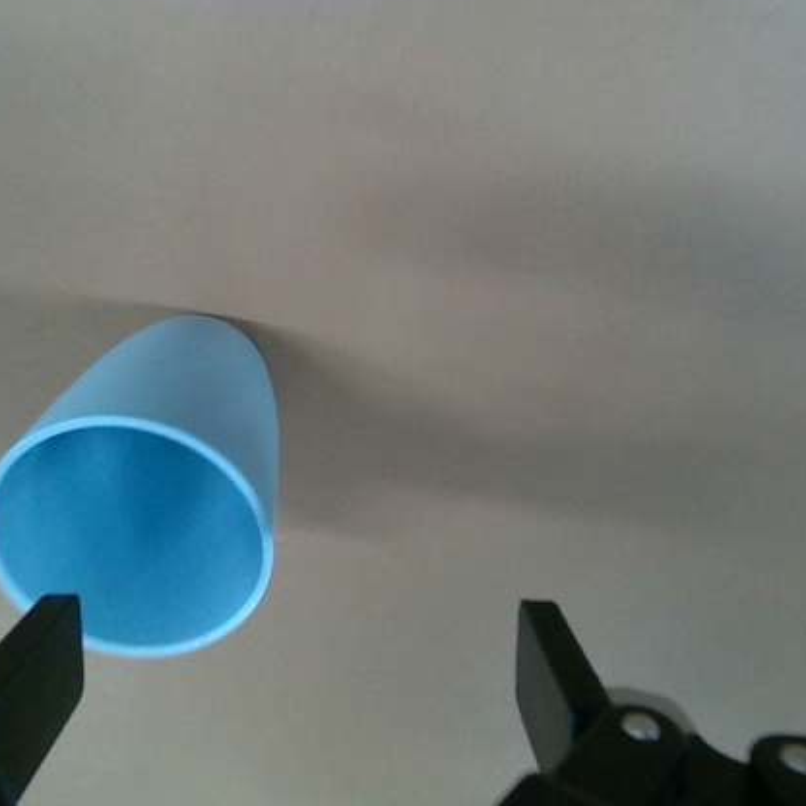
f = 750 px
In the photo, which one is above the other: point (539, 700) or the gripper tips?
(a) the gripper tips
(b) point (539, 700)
a
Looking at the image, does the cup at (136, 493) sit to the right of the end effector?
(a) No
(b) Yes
a
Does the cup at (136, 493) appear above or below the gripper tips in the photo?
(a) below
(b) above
b
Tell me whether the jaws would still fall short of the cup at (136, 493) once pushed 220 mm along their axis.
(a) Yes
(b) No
b
